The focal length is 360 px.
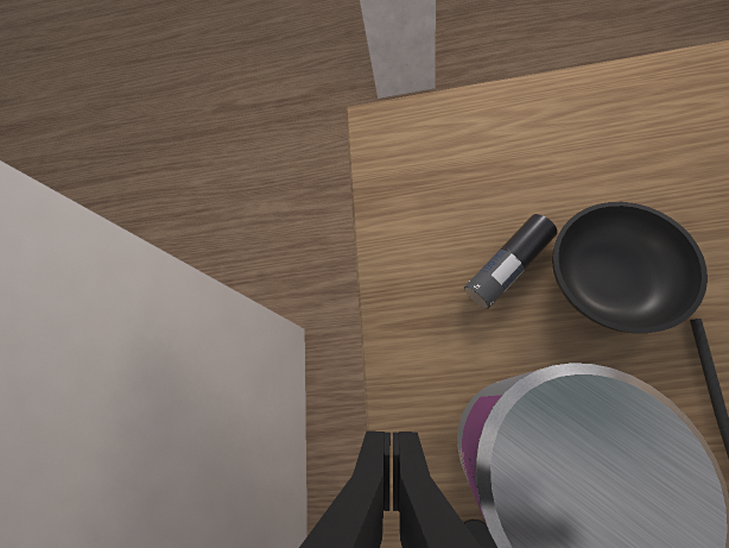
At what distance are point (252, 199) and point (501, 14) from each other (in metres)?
1.328

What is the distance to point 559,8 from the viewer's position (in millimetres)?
1472

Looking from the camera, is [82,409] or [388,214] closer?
[388,214]

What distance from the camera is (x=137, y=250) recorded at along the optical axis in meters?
0.536

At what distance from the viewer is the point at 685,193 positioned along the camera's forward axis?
0.238m

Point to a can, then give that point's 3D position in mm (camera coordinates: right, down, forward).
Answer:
(595, 484), at (71, 64, 106)

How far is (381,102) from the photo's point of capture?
312 mm

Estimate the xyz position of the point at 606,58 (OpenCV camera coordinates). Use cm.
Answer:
(94.8, -84.3, 134.9)

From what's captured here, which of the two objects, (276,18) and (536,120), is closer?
(536,120)

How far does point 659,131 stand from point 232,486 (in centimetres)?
81.5

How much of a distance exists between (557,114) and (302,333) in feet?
3.355

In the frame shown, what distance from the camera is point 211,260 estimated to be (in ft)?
4.479

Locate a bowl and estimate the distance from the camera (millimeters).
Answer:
[629,268], 225 millimeters

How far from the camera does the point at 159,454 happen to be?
529 millimetres

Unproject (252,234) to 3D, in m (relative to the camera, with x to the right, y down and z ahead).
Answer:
(-0.418, -0.148, 1.372)

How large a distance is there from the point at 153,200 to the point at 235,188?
13.89 inches

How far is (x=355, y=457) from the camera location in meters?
1.053

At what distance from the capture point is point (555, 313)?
0.228 m

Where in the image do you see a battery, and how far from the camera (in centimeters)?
(511, 260), 22.4 centimeters

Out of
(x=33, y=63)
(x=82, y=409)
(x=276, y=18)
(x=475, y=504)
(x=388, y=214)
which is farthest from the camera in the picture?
(x=33, y=63)
